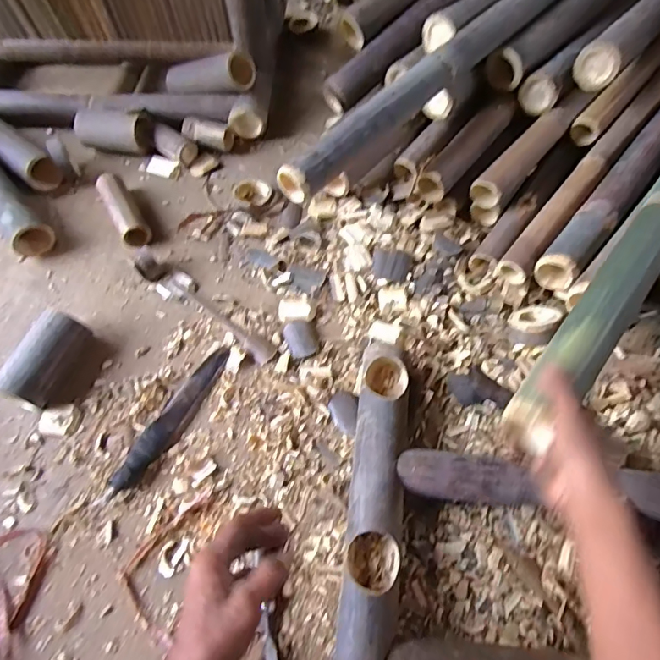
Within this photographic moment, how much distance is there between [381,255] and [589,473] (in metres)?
0.504

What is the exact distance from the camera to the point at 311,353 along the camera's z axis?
2.489ft

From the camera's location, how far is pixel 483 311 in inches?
30.92

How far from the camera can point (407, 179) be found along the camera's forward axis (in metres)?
0.921

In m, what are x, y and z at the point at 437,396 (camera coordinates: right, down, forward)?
(0.163, 0.100, 0.711)

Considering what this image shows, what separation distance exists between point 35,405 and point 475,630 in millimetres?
679

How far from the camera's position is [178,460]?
0.683 metres

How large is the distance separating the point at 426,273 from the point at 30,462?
2.221 feet

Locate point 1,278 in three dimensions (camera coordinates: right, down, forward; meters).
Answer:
(-0.572, -0.089, 0.819)

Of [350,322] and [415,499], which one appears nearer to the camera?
[415,499]

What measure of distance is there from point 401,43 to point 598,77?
37.6 cm

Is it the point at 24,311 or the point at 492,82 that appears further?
the point at 492,82

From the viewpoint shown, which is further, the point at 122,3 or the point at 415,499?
the point at 122,3

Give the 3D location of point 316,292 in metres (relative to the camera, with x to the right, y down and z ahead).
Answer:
(-0.023, -0.065, 0.809)

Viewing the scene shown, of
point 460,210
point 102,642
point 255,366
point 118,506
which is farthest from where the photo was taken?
point 460,210

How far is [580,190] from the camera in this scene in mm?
801

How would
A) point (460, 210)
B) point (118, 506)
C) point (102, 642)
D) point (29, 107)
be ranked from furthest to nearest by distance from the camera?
1. point (29, 107)
2. point (460, 210)
3. point (118, 506)
4. point (102, 642)

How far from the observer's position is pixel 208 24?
925 millimetres

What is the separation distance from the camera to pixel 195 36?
0.946m

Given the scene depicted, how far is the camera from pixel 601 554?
1.301 ft

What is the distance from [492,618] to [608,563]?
260mm

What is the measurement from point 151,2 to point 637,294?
38.06 inches

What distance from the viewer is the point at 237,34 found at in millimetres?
915
